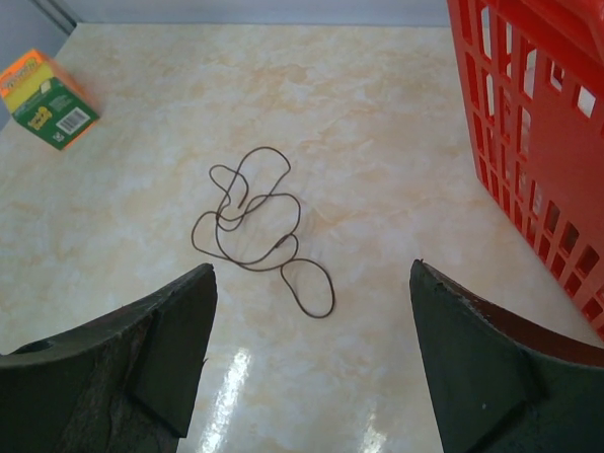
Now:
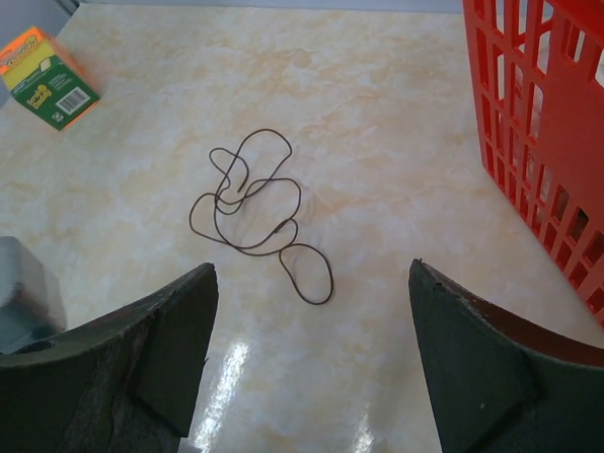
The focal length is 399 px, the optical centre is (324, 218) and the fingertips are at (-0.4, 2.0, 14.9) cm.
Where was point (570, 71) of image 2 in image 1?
[554, 98]
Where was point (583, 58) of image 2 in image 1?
[565, 88]
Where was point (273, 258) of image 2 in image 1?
[275, 273]
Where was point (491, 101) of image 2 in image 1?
[482, 119]
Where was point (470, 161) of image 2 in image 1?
[465, 173]
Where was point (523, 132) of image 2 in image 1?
[514, 149]
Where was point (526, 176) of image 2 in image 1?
[519, 190]
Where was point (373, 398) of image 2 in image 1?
[376, 410]
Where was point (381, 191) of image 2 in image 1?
[379, 204]
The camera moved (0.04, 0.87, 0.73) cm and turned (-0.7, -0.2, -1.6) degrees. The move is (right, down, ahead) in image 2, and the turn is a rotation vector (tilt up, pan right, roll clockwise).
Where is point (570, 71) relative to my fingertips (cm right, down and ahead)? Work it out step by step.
Match in image 1: (554, 98)
Lens distortion: small
Corrected for the turn = (554, 98) rotated by (0.7, 0.2, 1.6) degrees = (560, 99)
Disparity in y = 99 - 71 = 28 px
Pixels from centre = 99 - 218 = -119 px
Depth = (focal length × move down - pixels from centre × move ahead) / disparity = (399 × 0.87 - (-119) × 0.73) / 28 = (347.13 - (-86.87)) / 28 = 434 / 28 = 15.5 cm
Right of the camera ≈ 9.7 cm
Down from the camera ≈ -5.8 cm
Offset = (right, down, depth) - fingertips = (9.7, -5.8, 15.5) - (-0.4, 2.0, 14.9) = (10.1, -7.8, 0.6) cm
Between the fingers? no
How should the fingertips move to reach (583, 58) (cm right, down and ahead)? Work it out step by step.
Match in image 1: (565, 88)
Lens distortion: small
Corrected for the turn = (565, 88) rotated by (0.7, 0.2, 1.6) degrees = (571, 89)
Disparity in y = 89 - 58 = 31 px
Pixels from centre = 89 - 218 = -129 px
Depth = (focal length × move down - pixels from centre × move ahead) / disparity = (399 × 0.87 - (-129) × 0.73) / 31 = (347.13 - (-94.17)) / 31 = 441.3 / 31 = 14.2 cm
Right of the camera ≈ 9.4 cm
Down from the camera ≈ -5.8 cm
Offset = (right, down, depth) - fingertips = (9.4, -5.8, 14.2) - (-0.4, 2.0, 14.9) = (9.8, -7.8, -0.7) cm
Between the fingers? no
